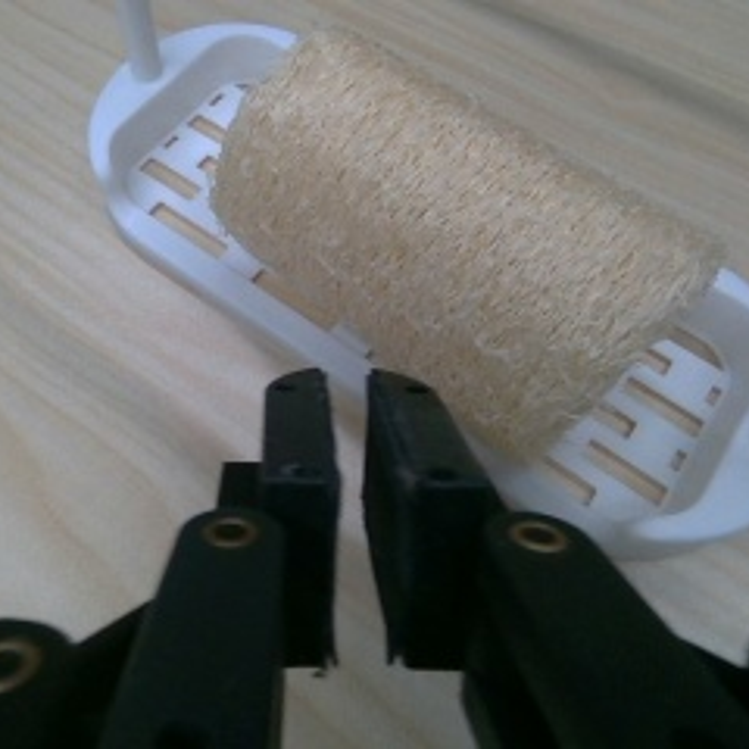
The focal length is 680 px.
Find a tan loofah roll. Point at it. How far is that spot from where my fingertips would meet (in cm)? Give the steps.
Where the fingertips would meet: at (330, 413), depth ≈ 11.2 cm
Tan loofah roll: at (510, 273), depth ≈ 10.5 cm
Forward = object depth - fingertip depth = 10.5 - 11.2 = -0.7 cm
Right of the fingertips ≈ 2.7 cm
Down from the fingertips ≈ -2.2 cm
Straight-line distance = √(forward² + right² + down²) = √((-0.7)² + 2.7² + (-2.2)²) = 3.6 cm
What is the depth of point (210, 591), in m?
0.061
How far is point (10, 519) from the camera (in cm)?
13.7
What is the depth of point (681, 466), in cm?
14.0
